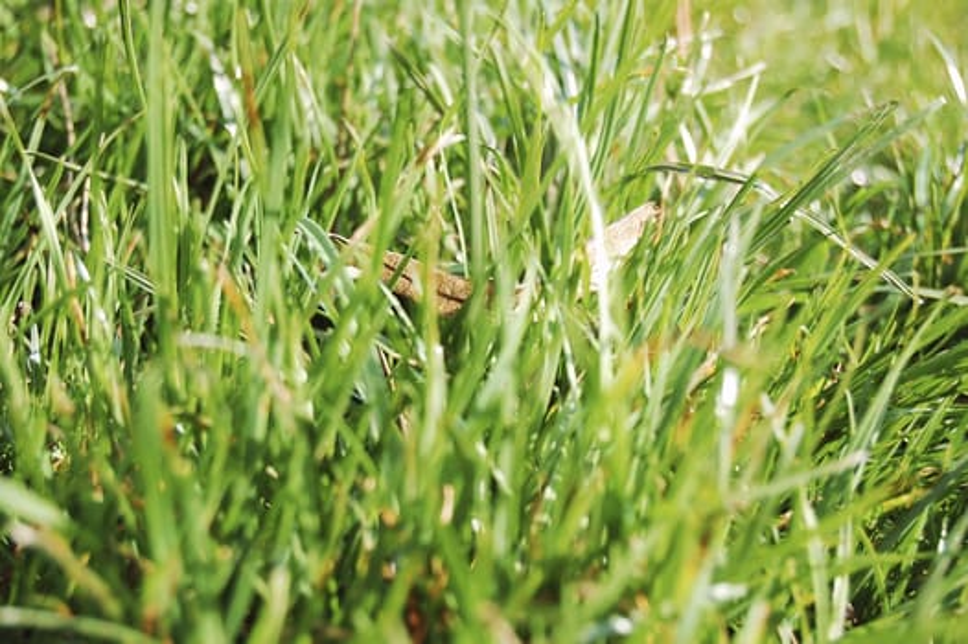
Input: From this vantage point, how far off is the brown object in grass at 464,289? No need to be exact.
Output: 18 in
